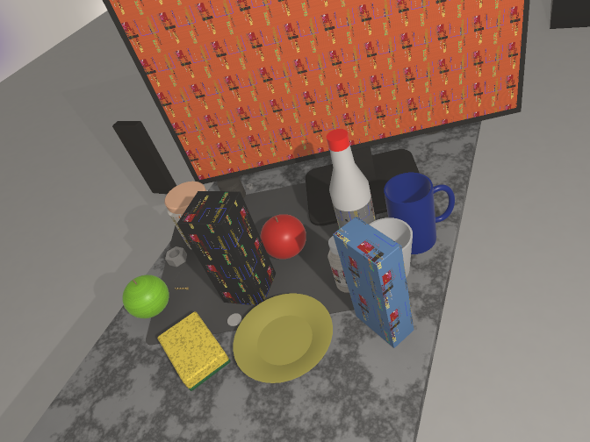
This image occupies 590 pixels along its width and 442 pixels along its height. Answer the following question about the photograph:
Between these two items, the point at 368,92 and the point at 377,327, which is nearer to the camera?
the point at 377,327

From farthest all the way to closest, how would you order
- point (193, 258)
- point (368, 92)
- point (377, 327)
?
point (193, 258) > point (368, 92) > point (377, 327)

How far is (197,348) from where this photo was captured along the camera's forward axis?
0.71 meters

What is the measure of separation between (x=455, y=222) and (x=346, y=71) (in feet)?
1.01

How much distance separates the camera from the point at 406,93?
778 mm

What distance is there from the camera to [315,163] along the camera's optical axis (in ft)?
3.32

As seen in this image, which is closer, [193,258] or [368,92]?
[368,92]

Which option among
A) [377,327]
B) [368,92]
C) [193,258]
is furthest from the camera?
[193,258]

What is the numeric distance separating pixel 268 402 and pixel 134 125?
6.843 ft

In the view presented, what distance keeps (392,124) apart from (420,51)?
13.4 cm

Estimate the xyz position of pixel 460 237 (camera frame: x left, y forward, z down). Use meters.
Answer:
(-0.708, 1.989, 0.070)

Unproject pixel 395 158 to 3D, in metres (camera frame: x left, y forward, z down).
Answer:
(-0.201, 0.938, -0.125)

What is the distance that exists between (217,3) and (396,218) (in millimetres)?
403

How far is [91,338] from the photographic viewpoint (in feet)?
6.95

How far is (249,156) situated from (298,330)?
12.72 inches

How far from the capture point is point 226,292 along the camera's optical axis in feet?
2.52

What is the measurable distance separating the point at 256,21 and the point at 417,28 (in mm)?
240

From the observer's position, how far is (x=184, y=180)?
2.84 meters

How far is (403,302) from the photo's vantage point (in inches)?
23.98

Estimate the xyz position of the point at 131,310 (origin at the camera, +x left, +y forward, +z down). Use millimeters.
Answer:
(258, 777, 143)

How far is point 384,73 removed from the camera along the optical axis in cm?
75.4

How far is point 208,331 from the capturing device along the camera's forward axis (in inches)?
28.56
